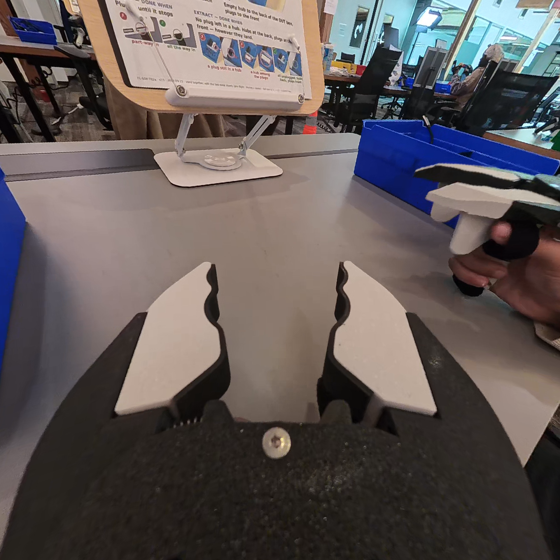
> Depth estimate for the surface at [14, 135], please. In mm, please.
1719
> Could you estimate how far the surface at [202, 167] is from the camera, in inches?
18.0
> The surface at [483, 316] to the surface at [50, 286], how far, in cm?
44.6
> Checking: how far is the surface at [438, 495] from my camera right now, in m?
0.042
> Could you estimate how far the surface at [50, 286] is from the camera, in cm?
22.2
